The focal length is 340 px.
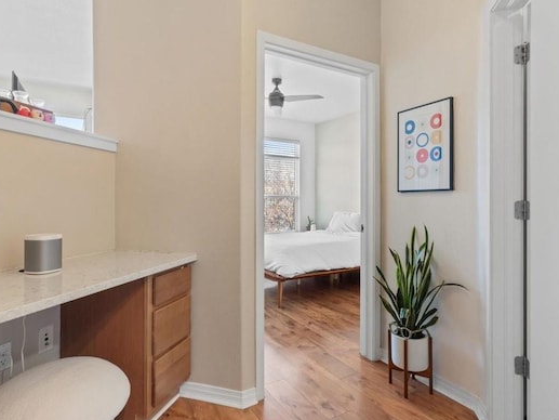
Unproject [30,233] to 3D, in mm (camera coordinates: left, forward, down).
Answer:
(1167, 1618, 108)

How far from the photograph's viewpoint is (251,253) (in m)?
1.94

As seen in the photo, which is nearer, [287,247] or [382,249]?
[382,249]

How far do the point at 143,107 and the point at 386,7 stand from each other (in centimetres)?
182

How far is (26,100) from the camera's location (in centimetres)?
186

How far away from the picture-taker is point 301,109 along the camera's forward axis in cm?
575

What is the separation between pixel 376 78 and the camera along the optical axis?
2432 mm

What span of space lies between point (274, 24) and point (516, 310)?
6.49ft

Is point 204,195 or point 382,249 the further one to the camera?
point 382,249

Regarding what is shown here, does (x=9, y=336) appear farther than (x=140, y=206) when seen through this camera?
No

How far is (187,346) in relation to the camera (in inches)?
76.7

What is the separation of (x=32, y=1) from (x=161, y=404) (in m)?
3.38

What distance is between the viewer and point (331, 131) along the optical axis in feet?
21.3

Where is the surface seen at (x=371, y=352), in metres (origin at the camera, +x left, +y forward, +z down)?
(-0.65, 2.45, 1.00)

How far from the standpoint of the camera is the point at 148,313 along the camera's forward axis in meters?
1.61

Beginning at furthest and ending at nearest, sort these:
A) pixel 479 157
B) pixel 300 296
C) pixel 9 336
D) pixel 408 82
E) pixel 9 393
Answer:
pixel 300 296
pixel 408 82
pixel 479 157
pixel 9 336
pixel 9 393

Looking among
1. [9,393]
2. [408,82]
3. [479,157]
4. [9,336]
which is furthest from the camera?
[408,82]

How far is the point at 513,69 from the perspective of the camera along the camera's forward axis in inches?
64.1

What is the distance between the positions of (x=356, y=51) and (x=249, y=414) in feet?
7.63

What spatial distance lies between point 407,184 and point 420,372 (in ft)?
3.72

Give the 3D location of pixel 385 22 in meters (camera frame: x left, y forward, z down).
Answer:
(-0.75, 2.42, -1.34)

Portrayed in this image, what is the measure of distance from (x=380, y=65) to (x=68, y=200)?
2.18 meters

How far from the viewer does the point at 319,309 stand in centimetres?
363
